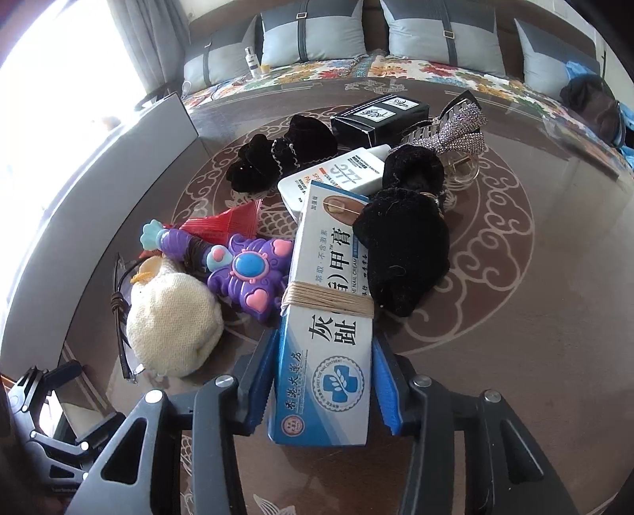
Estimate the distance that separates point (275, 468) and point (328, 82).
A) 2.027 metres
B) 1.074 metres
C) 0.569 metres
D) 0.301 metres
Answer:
C
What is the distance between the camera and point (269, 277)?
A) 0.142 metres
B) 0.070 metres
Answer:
A
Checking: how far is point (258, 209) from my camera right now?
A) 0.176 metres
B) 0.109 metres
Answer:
A
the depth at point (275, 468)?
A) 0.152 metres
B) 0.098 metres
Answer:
B
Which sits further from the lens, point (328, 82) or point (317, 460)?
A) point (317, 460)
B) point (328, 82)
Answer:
B
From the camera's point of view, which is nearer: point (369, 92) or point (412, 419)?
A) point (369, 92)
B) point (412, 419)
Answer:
B
